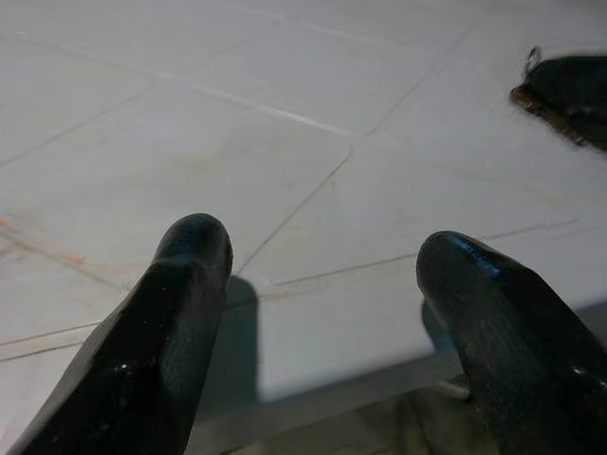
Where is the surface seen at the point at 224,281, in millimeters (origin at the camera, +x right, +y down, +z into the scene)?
(-20, 13, 98)

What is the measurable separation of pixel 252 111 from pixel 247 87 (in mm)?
24

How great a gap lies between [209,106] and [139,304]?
0.479 feet

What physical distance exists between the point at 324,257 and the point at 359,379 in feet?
0.132

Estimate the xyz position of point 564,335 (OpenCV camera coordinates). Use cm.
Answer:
(4.1, 1.7, 6.1)

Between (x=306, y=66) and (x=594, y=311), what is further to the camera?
(x=306, y=66)

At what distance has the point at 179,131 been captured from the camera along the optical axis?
174 millimetres

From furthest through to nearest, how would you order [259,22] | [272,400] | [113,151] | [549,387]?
[259,22] → [113,151] → [272,400] → [549,387]

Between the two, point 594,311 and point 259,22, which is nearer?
point 594,311

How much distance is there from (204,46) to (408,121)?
134mm

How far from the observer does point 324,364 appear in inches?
4.08

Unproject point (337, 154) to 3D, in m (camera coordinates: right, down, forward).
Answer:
(0.014, -0.033, 0.170)

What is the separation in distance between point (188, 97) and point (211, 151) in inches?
1.89

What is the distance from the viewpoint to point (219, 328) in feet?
0.353

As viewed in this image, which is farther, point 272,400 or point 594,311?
point 594,311

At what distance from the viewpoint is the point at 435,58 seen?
249 millimetres

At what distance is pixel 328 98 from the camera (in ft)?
0.666

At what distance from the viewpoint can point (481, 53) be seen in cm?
26.0

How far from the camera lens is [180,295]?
67 mm

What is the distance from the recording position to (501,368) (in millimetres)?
69

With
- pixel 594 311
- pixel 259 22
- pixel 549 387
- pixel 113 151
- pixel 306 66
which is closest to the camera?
pixel 549 387

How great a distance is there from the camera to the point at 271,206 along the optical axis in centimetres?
14.4

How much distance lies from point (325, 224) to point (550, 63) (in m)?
0.162
